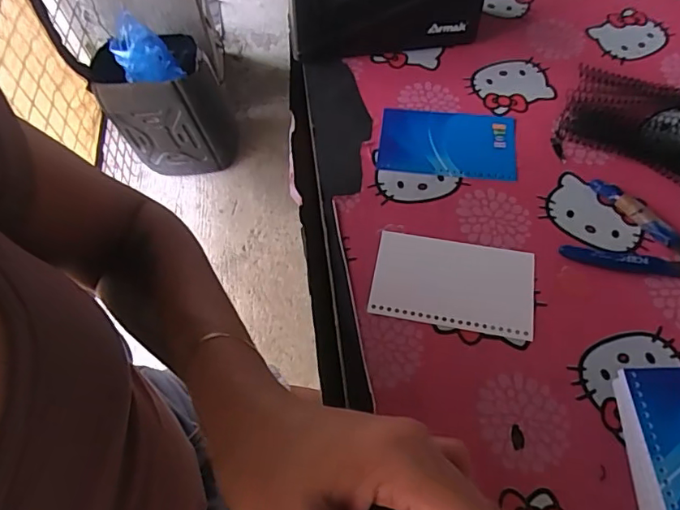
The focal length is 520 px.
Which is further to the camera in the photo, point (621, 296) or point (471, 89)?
point (471, 89)

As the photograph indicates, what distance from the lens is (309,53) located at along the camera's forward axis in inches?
22.49

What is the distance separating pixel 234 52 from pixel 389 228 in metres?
1.809

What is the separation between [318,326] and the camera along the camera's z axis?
0.441 meters

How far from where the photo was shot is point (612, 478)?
353 millimetres

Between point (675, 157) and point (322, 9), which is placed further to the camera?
point (322, 9)

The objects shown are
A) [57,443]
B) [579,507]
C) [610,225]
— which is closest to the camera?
[57,443]

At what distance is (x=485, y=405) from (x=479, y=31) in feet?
1.373

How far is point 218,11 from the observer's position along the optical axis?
2.138m

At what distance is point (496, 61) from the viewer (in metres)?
0.574

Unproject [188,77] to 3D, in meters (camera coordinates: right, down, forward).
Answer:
(-0.405, -0.474, 1.393)

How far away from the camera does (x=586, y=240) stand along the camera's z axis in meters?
0.452

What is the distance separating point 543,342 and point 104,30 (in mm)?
1552

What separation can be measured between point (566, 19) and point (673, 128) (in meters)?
0.190

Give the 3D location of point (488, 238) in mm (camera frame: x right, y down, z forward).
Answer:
(129, -14, 454)

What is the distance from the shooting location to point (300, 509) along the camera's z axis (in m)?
0.187

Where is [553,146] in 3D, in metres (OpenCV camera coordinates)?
(0.208, -0.105, 0.507)

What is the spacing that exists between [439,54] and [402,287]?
29.5 centimetres

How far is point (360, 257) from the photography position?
0.448m

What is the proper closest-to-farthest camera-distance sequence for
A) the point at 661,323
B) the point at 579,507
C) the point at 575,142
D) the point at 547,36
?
the point at 579,507, the point at 661,323, the point at 575,142, the point at 547,36

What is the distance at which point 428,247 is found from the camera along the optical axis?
45.2cm
